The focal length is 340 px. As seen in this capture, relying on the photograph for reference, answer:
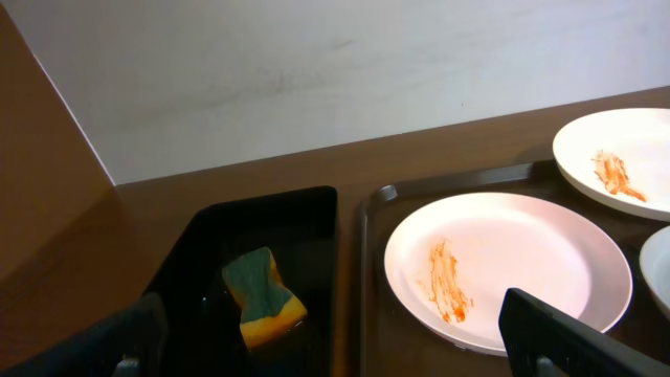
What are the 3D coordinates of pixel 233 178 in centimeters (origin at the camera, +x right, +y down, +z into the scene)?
(-18.2, -2.0, 60.5)

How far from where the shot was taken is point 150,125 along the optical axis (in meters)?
0.64

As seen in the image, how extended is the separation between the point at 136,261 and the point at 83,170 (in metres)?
0.33

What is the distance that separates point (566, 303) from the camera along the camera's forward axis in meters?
0.26

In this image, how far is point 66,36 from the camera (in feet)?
1.86

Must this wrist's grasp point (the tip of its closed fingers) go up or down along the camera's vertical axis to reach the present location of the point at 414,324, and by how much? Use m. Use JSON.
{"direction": "down", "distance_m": 0.075}

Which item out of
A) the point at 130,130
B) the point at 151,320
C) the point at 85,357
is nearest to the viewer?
the point at 85,357

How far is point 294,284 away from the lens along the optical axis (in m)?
0.34

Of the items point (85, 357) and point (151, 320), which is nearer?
point (85, 357)

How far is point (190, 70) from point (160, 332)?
58.4 centimetres

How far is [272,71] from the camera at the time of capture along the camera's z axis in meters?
0.57

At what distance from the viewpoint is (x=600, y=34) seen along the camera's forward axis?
1.674ft

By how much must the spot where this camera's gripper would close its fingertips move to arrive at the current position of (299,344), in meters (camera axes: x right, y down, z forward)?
(-0.029, 0.094, 0.186)

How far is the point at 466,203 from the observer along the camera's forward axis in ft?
1.20

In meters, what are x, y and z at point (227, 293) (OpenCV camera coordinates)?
(-0.113, 0.108, 0.351)

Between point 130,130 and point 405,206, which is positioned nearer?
point 405,206

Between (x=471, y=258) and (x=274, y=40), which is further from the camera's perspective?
(x=274, y=40)

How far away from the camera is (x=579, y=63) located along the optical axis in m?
0.53

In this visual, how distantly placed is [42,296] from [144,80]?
371mm

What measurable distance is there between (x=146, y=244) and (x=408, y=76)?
47.7 cm

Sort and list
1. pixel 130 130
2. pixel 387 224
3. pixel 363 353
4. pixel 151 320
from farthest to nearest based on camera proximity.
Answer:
pixel 130 130
pixel 387 224
pixel 363 353
pixel 151 320

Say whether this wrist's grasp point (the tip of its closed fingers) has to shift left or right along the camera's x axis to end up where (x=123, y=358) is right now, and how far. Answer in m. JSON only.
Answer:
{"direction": "left", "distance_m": 0.047}

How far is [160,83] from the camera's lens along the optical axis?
0.59 m

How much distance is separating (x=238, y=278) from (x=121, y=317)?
26.3 centimetres

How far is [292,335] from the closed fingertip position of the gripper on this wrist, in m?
0.22

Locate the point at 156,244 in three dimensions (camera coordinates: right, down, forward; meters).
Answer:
(-0.251, 0.076, 0.471)

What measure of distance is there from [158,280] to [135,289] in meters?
0.09
